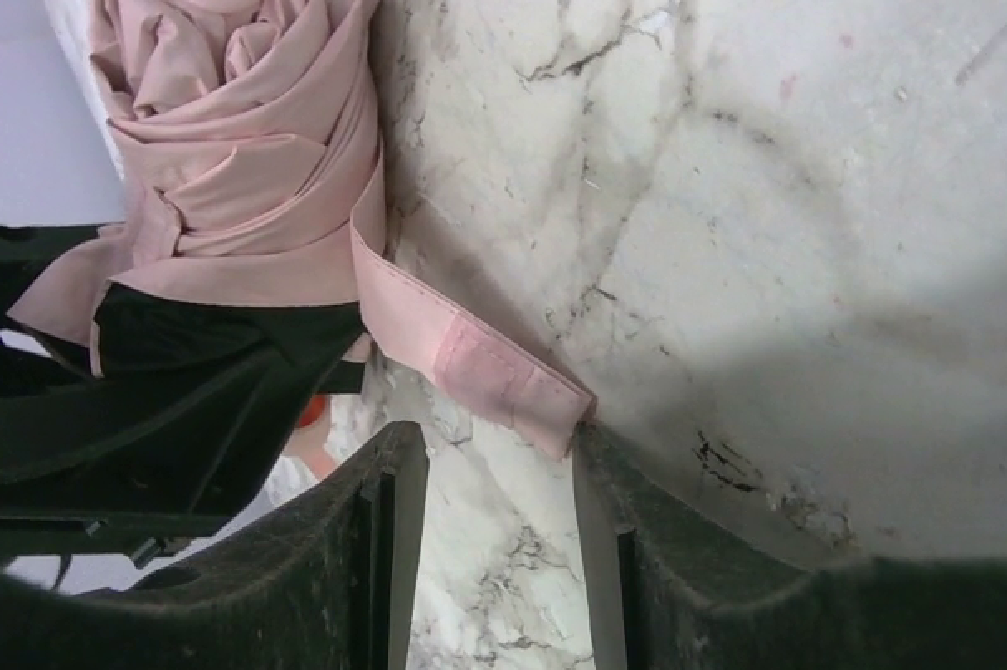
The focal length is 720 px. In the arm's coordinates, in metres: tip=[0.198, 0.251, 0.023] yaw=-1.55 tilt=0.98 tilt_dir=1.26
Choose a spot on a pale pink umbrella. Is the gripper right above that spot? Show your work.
Pale pink umbrella: at (229, 25)
Spot straight below the gripper: (534, 423)
Offset right in the picture ≈ -0.053 m
Offset up in the picture ≈ 0.075 m
Picture right, in the arm's axes = (cos(yaw), sin(yaw)) = (cos(-1.55), sin(-1.55)) = (0.021, -1.000)
Picture up, in the arm's axes = (-sin(yaw), cos(yaw)) = (1.000, 0.021)
Move = offset right * picture right + offset up * picture up = -0.053 * (0.021, -1.000) + 0.075 * (1.000, 0.021) = (0.074, 0.055) m
New position = tip + move = (0.198, 0.251) + (0.074, 0.055) = (0.272, 0.306) m
Length of the move = sqrt(0.074^2 + 0.055^2) = 0.092 m
Lined up (within 0.02 m)? 0.092 >= 0.02, so no
